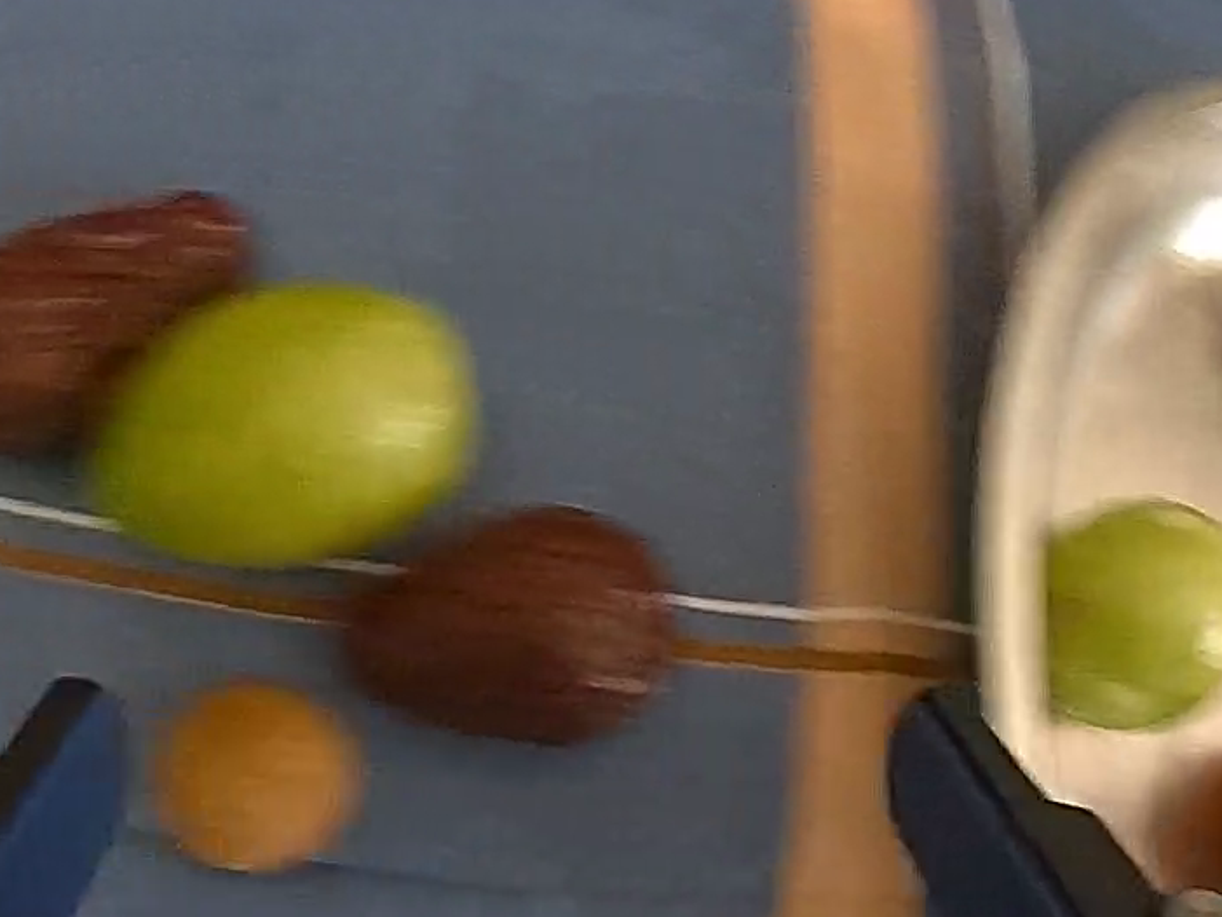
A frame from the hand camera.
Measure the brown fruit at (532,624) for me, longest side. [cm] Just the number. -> 4.2
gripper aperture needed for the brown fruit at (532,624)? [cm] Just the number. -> 3.0
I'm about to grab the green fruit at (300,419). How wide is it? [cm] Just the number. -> 4.9
